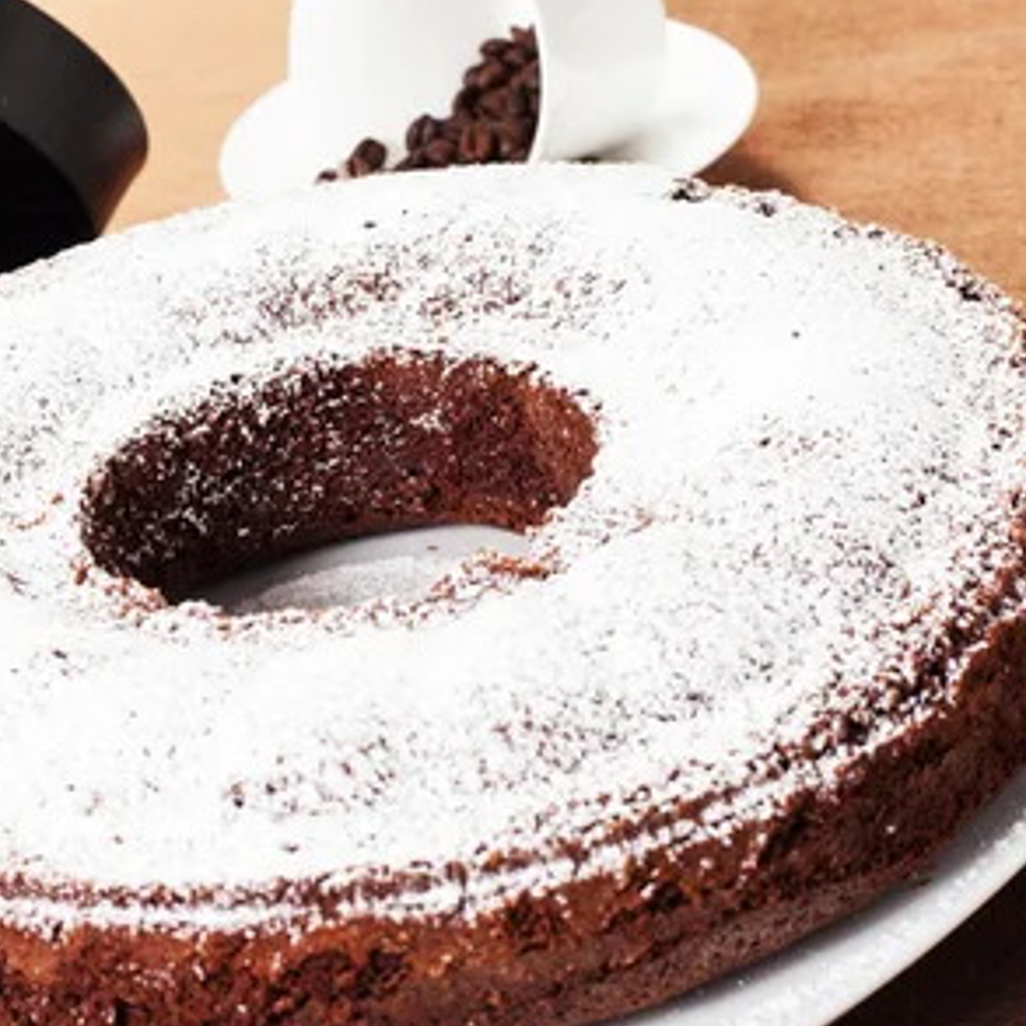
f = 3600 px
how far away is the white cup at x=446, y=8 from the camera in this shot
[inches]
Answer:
32.2
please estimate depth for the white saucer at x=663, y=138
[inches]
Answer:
31.3
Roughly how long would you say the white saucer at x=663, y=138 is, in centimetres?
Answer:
12.0
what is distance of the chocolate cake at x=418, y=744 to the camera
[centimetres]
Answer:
56.1
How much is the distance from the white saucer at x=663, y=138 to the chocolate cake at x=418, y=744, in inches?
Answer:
10.7
